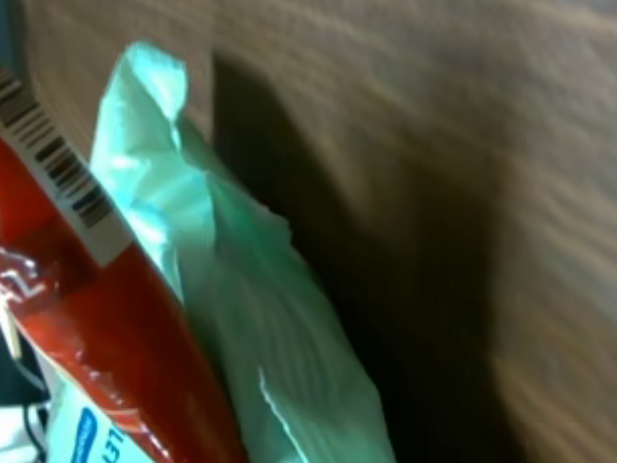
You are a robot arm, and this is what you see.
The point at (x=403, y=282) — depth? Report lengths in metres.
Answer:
Maybe 0.08 m.
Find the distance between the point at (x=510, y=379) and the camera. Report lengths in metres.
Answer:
Somewhere near 0.07 m.
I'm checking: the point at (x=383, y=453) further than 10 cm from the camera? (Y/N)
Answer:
N
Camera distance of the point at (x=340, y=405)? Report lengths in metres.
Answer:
About 0.08 m from the camera.
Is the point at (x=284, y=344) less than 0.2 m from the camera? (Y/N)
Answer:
Y
